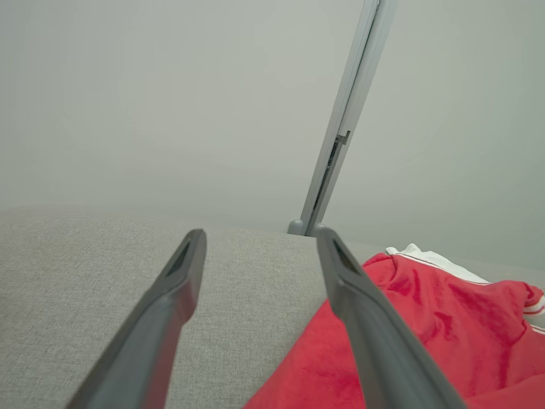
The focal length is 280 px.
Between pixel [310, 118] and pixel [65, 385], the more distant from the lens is pixel [310, 118].
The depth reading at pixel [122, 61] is 59.4 centimeters.
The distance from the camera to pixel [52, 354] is 18.9 centimeters.
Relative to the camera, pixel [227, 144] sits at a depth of 69.4 centimeters.
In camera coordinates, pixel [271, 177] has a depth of 74.3 centimeters.
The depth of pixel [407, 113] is 70.7 centimeters.
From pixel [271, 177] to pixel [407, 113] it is 37.8 centimeters.
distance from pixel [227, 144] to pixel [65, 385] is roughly 58.8 centimeters
